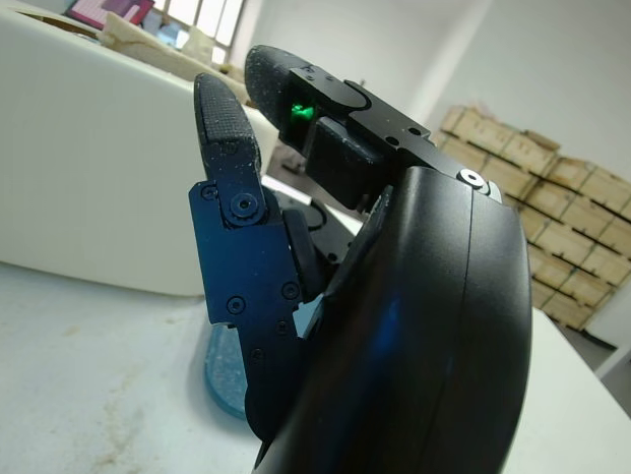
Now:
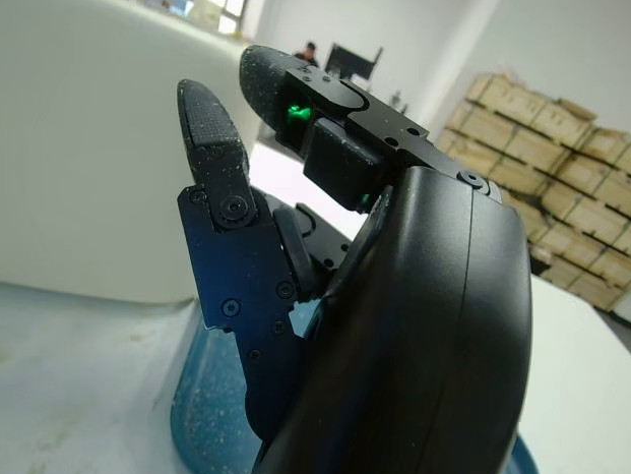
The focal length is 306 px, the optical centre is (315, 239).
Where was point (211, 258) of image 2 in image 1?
on the gripper
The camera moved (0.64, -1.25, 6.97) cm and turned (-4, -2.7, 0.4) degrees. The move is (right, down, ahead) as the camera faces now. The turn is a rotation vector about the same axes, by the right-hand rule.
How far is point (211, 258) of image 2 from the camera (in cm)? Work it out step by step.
Match in image 1: it moves with the camera, so can't triangulate
Depth ≈ 7.4 cm
